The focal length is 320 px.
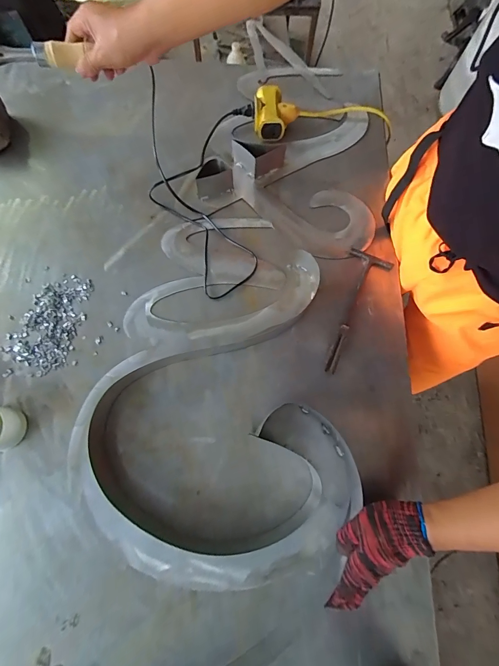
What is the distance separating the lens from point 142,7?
0.393 meters

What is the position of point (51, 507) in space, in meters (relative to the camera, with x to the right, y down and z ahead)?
(-0.283, 0.250, 0.457)

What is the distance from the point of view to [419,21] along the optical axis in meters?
1.775

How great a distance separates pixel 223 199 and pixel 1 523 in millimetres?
615

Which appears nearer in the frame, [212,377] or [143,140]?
[212,377]

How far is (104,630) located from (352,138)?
887mm

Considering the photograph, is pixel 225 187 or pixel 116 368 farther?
pixel 225 187

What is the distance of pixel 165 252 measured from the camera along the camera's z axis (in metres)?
0.562

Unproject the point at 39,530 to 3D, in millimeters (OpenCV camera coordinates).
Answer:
(-297, 278, 451)

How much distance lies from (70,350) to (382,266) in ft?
1.783

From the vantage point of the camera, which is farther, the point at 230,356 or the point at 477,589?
the point at 477,589

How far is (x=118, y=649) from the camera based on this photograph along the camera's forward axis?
0.415m

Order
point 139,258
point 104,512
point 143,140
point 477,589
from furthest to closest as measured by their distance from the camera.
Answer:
point 477,589, point 143,140, point 139,258, point 104,512

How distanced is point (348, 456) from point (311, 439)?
0.060 m

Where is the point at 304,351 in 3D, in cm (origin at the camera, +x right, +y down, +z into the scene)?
(8.8, 3.0, 51.6)

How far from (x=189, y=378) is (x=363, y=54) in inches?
85.36

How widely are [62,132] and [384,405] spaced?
759 millimetres

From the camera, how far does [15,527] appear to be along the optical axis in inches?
17.89

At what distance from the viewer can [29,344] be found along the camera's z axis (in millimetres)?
514

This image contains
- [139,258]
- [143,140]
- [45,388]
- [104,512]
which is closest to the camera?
[104,512]

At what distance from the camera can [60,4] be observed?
61.89 inches

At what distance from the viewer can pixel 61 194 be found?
0.578 m

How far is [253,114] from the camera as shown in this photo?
0.618 meters
